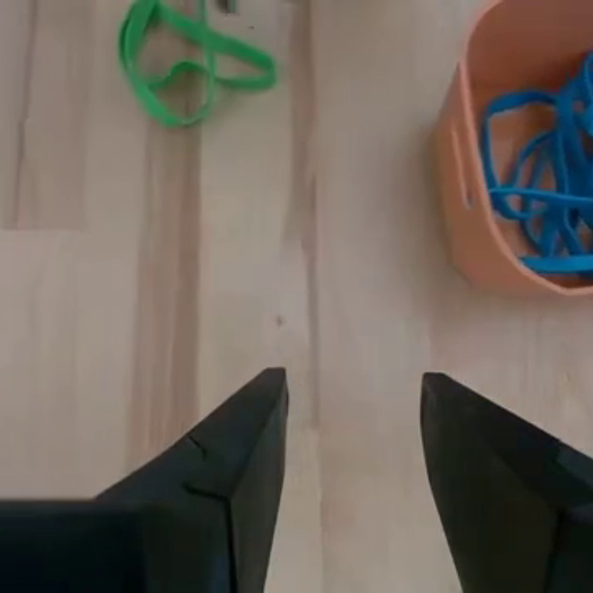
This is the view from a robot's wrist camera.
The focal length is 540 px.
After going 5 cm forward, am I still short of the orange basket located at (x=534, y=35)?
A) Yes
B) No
A
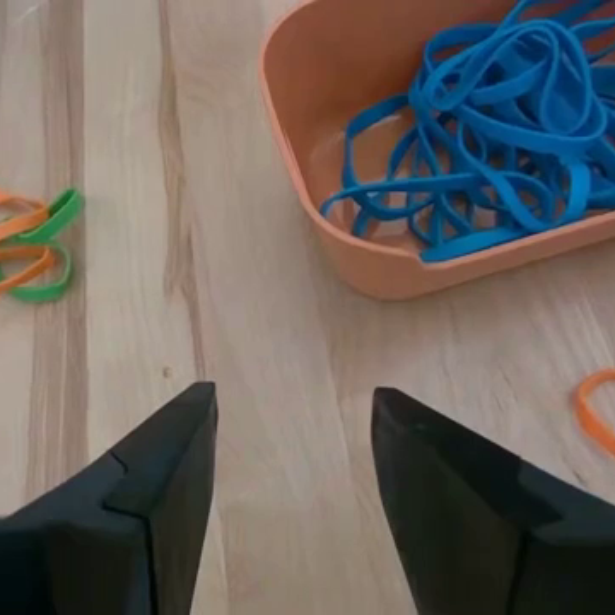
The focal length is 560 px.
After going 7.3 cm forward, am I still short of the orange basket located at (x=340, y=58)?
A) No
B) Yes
B
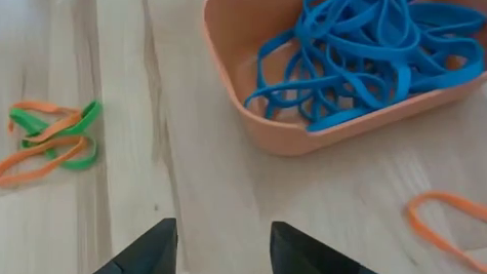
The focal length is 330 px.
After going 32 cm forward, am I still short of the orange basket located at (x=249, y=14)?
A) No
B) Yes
A
